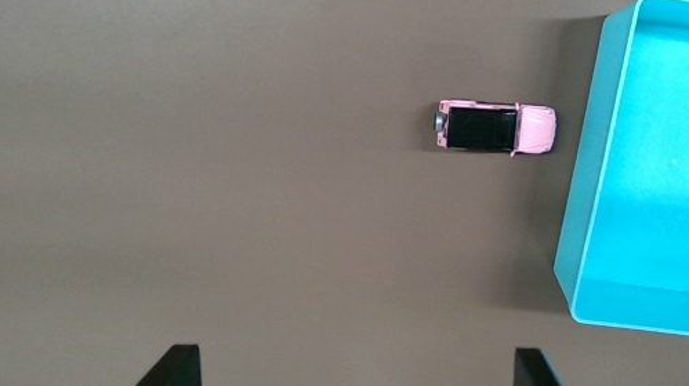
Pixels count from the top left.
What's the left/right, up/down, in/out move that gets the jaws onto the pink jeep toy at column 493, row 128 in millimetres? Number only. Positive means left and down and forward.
-112, -51, 394

